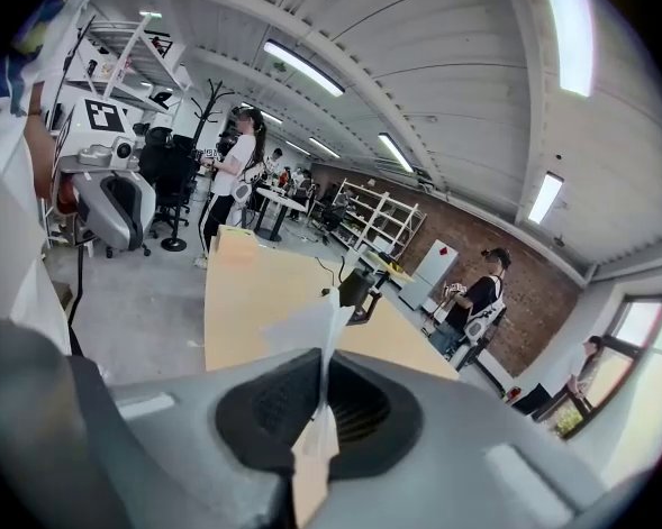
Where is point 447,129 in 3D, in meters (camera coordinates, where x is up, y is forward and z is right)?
(1.901, 1.738, 1.658)

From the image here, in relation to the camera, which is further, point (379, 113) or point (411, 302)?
point (411, 302)

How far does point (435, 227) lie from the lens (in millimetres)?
3670

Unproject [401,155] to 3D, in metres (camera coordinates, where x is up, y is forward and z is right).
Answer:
(2.013, 2.696, 1.315)

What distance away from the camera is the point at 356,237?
4.623 meters

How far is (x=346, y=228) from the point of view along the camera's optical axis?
15.735 feet

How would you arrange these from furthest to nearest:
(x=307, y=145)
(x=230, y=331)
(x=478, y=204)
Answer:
(x=307, y=145) → (x=478, y=204) → (x=230, y=331)

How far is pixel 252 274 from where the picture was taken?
2.009 ft

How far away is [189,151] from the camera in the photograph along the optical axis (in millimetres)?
1115

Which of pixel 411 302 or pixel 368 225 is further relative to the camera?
pixel 368 225

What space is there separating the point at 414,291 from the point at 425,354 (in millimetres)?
2971

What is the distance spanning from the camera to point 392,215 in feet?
14.211

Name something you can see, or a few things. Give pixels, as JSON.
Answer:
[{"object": "tissue", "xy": [315, 328]}]

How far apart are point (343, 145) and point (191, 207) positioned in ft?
13.757

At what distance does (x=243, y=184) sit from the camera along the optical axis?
128.1 cm

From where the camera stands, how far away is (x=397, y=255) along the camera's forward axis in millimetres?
4221

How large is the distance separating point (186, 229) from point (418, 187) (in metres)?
5.014

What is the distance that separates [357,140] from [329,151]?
127.2 cm
